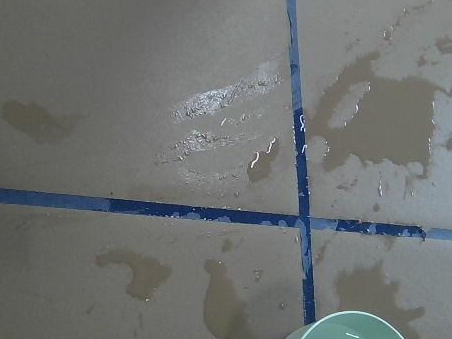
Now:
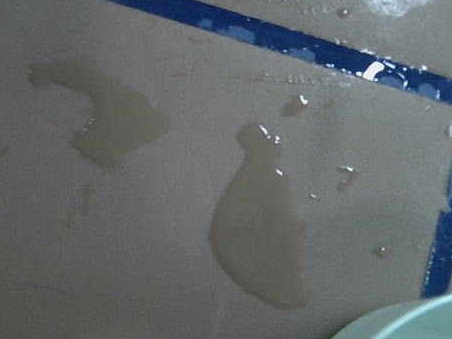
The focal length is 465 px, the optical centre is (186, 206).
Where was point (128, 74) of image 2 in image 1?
[145, 249]
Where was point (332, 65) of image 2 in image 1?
[238, 221]
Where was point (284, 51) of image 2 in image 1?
[215, 219]
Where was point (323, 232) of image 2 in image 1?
[255, 304]
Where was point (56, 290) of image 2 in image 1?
out of view
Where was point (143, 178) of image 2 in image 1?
[165, 300]
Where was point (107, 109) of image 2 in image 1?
[139, 269]
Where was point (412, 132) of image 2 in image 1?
[281, 244]
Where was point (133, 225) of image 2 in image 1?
[166, 326]
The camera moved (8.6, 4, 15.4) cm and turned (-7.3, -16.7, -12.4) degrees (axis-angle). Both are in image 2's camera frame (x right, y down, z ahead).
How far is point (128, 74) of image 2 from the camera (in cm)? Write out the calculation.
Same point in image 1: (145, 249)
Lens distortion: small
Without the rotation = (145, 249) rotated by (7.3, 16.7, 12.4) degrees = (279, 195)
Disparity in x = 279 - 128 = 151 px
Pixels from centre = 279 - 186 = 93 px
Depth = (focal length * move right - pixels from centre * move ahead) / disparity = (465 * 8.6 - 93 * 15.4) / 151 = (3999 - 1432.2) / 151 = 2566.8 / 151 = 17.0 cm
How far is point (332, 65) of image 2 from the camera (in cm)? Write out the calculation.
Same point in image 1: (238, 221)
Lens distortion: small
Without the rotation = (238, 221) rotated by (7.3, 16.7, 12.4) degrees = (385, 188)
Disparity in y = 188 - 65 = 123 px
Pixels from centre = 188 - 206 = -18 px
Depth = (focal length * move down - pixels from centre * move ahead) / disparity = (465 * 4 - (-18) * 15.4) / 123 = (1860 - (-277.2)) / 123 = 2137.2 / 123 = 17.4 cm
